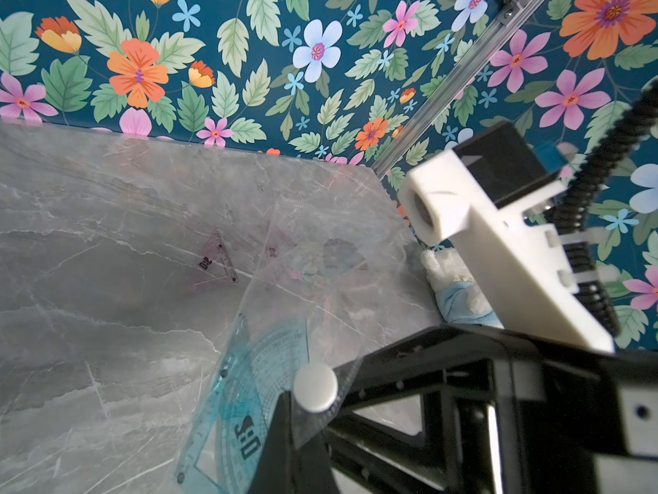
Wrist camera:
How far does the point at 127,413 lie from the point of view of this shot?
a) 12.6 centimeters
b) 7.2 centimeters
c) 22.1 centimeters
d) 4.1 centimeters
c) 22.1 centimeters
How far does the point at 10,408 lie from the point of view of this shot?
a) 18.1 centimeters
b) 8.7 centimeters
a) 18.1 centimeters
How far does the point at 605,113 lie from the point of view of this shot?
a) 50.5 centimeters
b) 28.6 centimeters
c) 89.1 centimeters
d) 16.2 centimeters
a) 50.5 centimeters
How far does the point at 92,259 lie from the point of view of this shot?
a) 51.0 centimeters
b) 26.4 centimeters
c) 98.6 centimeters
b) 26.4 centimeters
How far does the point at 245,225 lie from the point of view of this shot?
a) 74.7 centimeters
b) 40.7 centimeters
b) 40.7 centimeters
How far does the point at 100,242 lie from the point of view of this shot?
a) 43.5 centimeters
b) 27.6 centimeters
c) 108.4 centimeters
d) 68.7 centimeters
b) 27.6 centimeters
